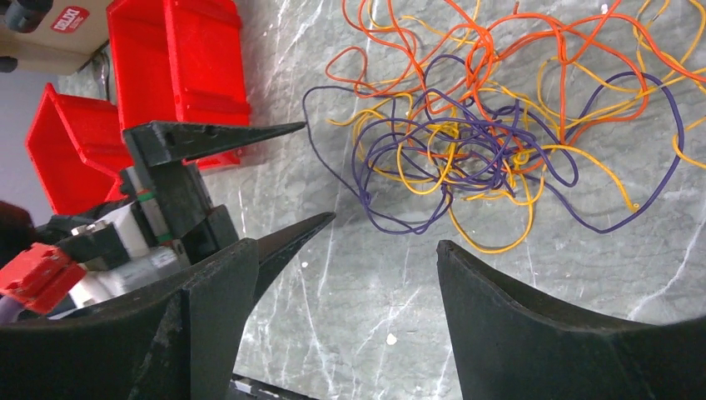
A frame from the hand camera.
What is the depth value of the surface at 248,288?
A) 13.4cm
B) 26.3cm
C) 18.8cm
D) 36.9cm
A
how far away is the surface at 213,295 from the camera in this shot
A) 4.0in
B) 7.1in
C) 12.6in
A
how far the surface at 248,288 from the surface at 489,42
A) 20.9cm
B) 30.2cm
A
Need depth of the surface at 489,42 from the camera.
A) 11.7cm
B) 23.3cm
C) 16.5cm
B
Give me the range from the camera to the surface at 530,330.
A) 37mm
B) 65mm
B
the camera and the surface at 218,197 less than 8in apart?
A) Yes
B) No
B
